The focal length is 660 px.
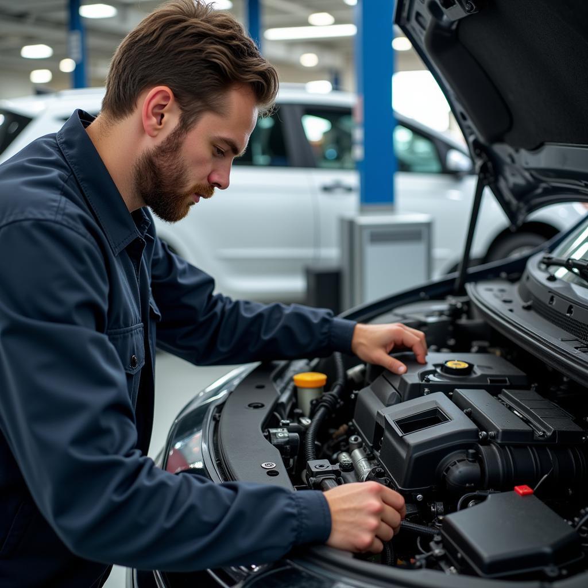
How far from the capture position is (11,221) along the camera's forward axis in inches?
42.3

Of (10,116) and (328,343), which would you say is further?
(10,116)

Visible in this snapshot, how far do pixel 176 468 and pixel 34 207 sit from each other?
65 centimetres

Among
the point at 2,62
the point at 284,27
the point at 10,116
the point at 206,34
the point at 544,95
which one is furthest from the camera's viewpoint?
the point at 2,62

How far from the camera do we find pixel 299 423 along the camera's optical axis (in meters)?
1.63

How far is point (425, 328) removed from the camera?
6.59ft

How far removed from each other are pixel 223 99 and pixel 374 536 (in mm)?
848

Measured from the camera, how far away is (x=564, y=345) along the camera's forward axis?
4.69ft

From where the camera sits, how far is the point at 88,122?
1482 millimetres

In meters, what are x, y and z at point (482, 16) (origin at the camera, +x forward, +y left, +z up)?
(1.53, -0.44, 0.64)

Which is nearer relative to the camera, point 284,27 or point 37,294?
point 37,294

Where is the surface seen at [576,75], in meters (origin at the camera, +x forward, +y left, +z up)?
(1.41, -0.61, 0.47)

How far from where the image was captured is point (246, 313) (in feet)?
6.05

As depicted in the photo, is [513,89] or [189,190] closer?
[189,190]

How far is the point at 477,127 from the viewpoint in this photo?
6.64 ft

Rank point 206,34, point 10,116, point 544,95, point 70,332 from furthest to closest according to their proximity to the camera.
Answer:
point 10,116, point 544,95, point 206,34, point 70,332

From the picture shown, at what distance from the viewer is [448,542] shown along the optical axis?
41.2 inches

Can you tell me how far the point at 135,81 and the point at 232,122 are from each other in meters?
0.21

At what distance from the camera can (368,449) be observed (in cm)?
147

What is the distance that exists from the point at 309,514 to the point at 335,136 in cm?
436

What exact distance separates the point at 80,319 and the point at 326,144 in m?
4.25

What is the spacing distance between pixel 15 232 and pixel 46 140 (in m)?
0.35

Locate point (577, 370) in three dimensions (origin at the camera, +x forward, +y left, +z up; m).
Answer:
(1.31, -0.56, -0.15)
